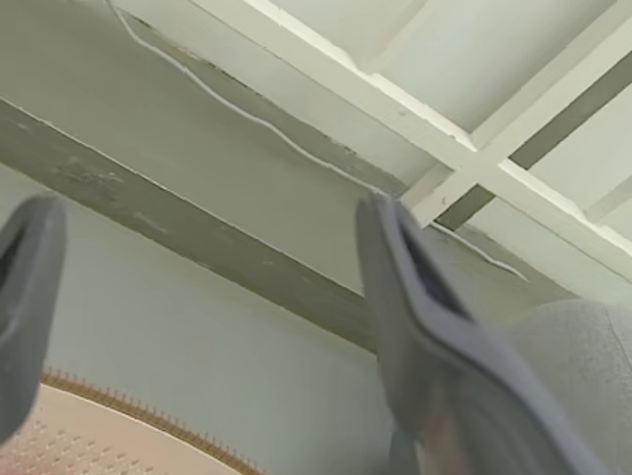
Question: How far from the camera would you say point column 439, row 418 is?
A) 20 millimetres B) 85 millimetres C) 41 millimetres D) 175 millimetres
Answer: B) 85 millimetres

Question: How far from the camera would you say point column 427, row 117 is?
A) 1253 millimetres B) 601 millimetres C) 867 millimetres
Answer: C) 867 millimetres

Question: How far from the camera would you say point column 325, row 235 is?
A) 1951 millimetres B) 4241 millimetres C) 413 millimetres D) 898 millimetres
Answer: D) 898 millimetres

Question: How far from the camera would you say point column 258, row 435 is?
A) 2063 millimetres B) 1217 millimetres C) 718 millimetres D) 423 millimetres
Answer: C) 718 millimetres

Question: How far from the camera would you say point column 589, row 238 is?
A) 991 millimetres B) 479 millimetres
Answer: A) 991 millimetres

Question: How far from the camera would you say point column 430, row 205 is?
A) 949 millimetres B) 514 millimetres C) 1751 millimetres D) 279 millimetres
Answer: A) 949 millimetres

